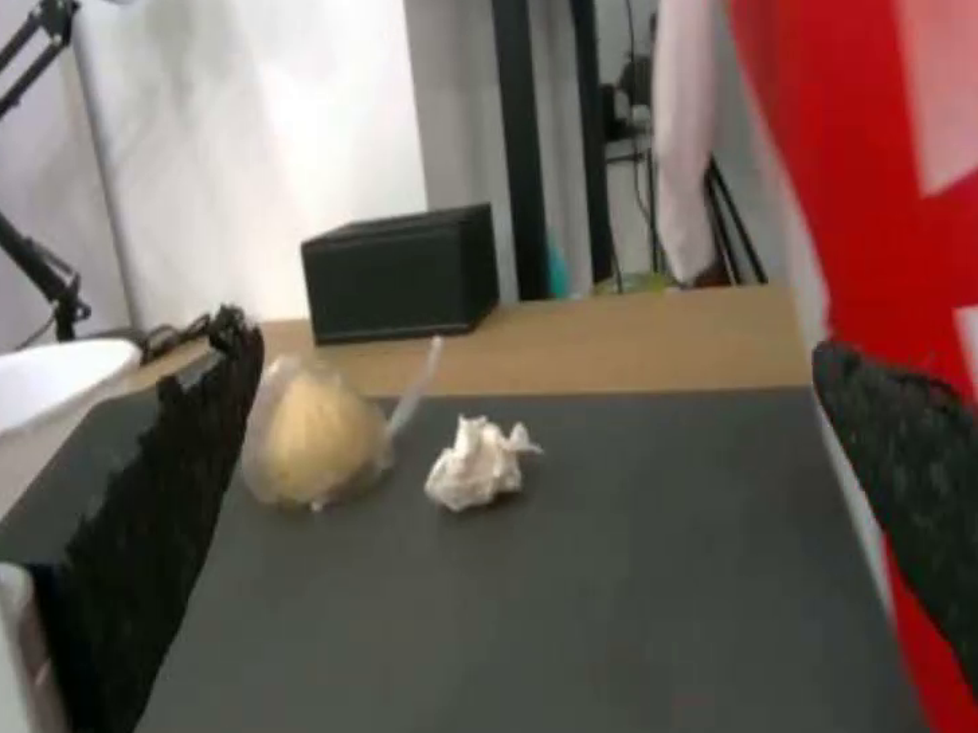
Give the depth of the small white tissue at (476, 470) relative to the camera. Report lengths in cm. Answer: ~38.7 centimetres
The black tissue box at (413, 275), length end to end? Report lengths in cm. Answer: ~22.0 centimetres
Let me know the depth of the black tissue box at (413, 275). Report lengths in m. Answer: ~0.713 metres
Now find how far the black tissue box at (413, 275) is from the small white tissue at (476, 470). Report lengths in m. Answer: ~0.353 metres
